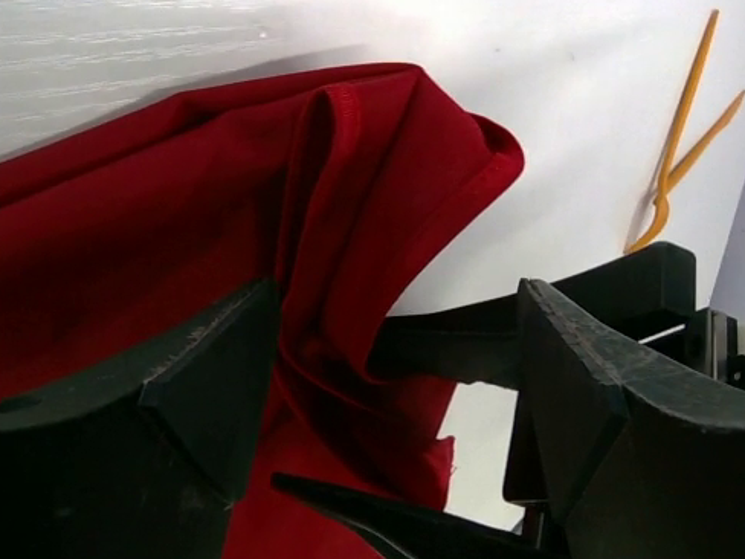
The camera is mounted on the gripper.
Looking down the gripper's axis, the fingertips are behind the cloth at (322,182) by 1.0 inches.
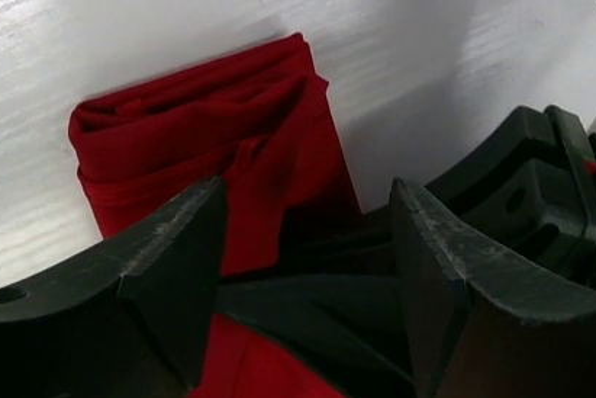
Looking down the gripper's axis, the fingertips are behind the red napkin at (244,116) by 1.1 inches.
